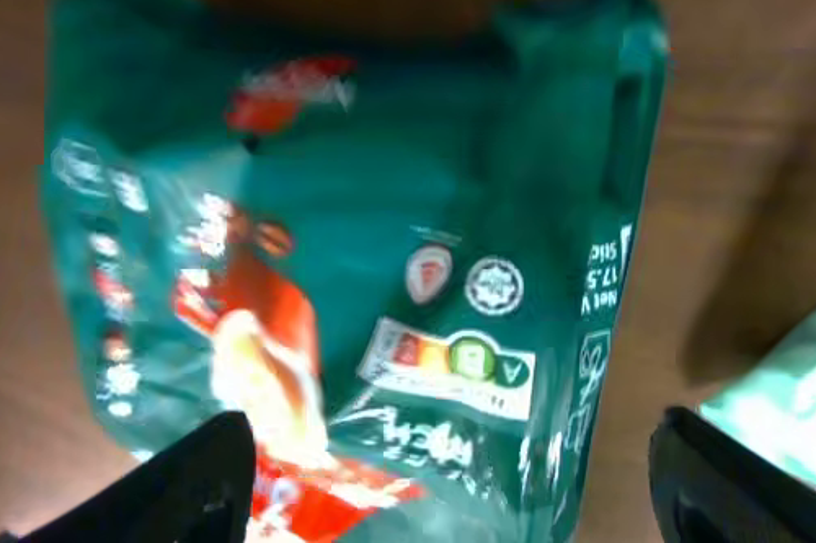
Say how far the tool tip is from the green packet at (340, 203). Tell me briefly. Close to 7.0 centimeters.
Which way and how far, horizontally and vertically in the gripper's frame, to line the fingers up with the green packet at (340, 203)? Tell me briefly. You'd move 3.1 centimeters to the left and 2.3 centimeters up.
